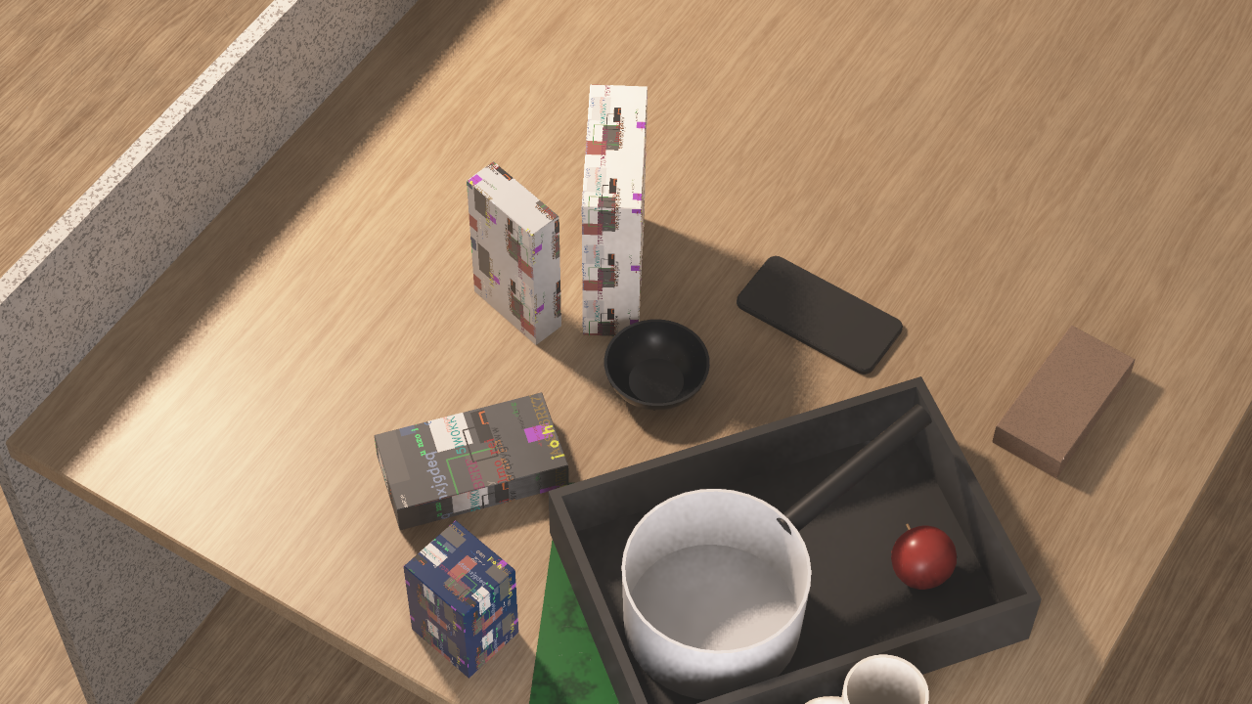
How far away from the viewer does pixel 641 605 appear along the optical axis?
2152 millimetres

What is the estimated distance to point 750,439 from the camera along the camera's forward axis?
7.160 feet

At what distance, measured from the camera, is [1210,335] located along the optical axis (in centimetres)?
234.7

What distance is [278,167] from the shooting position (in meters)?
2.463

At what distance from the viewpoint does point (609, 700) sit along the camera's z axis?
2.103 m

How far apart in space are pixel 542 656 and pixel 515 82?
708mm

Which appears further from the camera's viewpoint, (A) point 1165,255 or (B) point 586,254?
(A) point 1165,255

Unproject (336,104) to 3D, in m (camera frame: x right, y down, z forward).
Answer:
(-0.315, -0.270, 2.515)

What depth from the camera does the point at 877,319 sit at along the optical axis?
234.5cm

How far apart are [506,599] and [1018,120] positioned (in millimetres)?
838

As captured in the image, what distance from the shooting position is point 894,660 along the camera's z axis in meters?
2.024

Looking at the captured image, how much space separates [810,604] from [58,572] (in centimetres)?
84.1

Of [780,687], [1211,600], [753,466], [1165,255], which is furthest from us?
[1211,600]

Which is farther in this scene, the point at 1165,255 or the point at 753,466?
the point at 1165,255

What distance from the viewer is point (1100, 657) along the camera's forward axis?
213.4 centimetres

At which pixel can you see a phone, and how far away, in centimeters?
(820, 315), 234.7 centimeters

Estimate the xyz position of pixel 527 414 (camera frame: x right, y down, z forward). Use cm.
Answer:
(-9.5, 6.0, 223.8)

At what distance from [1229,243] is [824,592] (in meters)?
0.612

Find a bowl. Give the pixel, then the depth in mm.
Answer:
[656, 364], 2315 mm
